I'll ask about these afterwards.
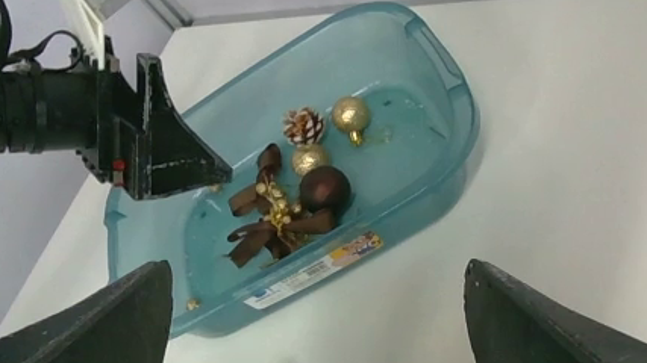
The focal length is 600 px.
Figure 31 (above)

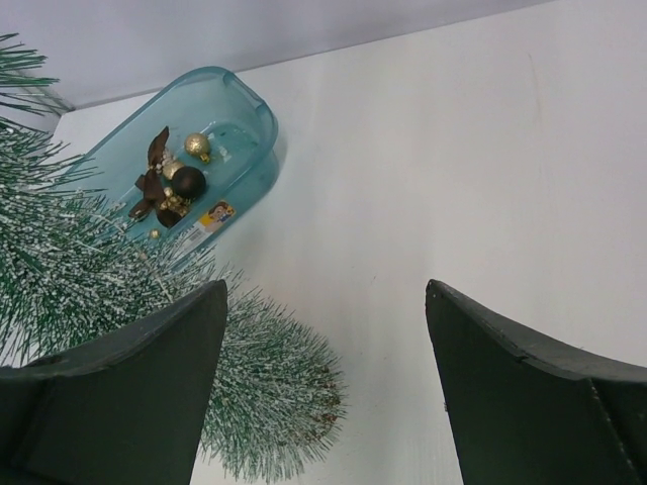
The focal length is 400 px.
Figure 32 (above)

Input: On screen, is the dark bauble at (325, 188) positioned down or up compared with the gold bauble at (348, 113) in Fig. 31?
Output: Down
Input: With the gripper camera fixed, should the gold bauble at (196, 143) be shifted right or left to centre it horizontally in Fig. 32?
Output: Right
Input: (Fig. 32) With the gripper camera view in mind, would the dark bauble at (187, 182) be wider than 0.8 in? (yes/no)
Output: Yes
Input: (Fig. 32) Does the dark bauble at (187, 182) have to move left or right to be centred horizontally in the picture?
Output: Right
